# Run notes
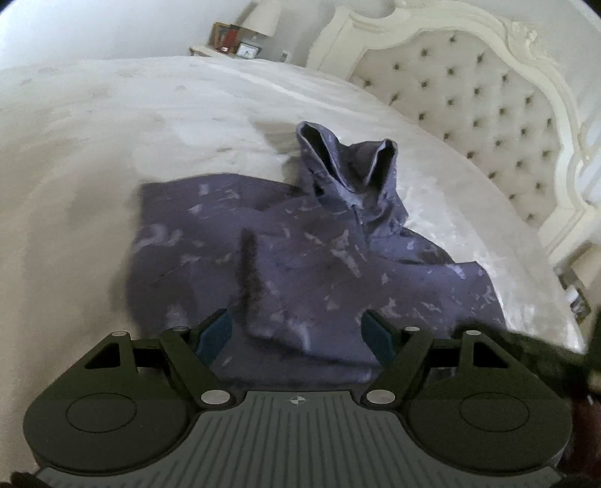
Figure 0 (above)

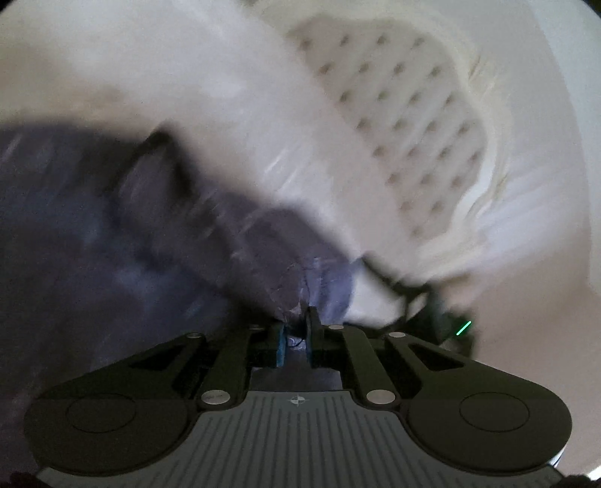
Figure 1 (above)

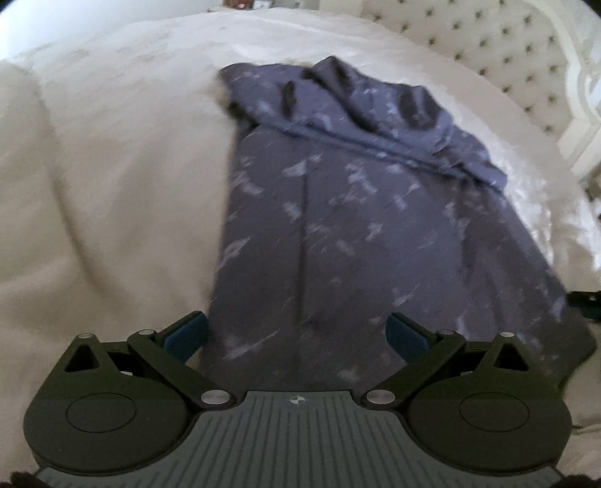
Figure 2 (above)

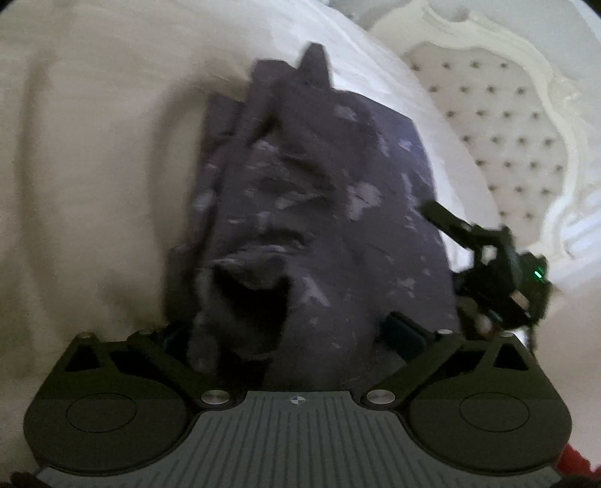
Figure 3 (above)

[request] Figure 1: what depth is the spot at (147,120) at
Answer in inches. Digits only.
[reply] 9.5
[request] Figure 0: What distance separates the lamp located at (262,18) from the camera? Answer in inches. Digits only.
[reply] 44.5
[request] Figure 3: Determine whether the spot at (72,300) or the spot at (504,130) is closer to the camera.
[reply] spot at (72,300)
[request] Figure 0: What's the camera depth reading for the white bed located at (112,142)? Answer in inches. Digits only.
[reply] 9.6
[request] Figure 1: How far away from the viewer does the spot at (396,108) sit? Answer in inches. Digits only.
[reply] 42.5
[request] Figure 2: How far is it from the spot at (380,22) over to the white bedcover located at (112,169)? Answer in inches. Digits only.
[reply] 61.5
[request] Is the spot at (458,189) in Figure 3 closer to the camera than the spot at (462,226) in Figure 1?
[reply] Yes
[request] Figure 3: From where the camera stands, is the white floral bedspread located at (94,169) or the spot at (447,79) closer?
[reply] white floral bedspread located at (94,169)
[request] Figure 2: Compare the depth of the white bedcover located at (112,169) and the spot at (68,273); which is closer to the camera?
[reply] spot at (68,273)
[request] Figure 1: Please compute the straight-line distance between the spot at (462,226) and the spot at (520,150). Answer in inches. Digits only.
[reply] 21.1
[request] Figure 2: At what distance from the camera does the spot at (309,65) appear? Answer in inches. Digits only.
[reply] 17.9
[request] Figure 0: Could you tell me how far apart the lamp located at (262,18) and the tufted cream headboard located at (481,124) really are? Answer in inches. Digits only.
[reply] 49.8
